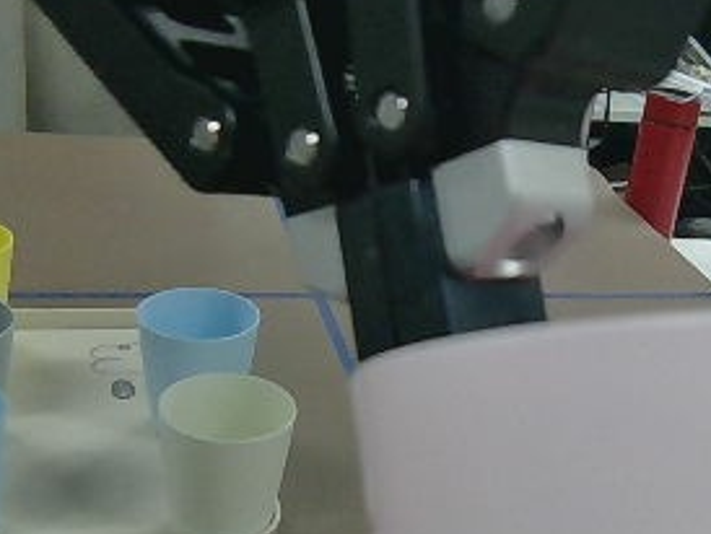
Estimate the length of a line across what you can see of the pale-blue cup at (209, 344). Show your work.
Actual size: about 7.1 cm
Endpoints: (141, 353), (254, 339)
Size in the image = sqrt((254 - 141)^2 + (353 - 339)^2) = 114 px
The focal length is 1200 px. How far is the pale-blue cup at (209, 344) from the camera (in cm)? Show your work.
Distance from the camera = focal length * actual size / size in the image = 1200 * 7.1 / 114 = 74.7 cm
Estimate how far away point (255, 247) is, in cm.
109.8
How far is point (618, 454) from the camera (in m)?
0.115
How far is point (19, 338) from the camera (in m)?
0.881
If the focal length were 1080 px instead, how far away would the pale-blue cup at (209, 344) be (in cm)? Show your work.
Distance from the camera = focal length * actual size / size in the image = 1080 * 7.1 / 114 = 67.3 cm
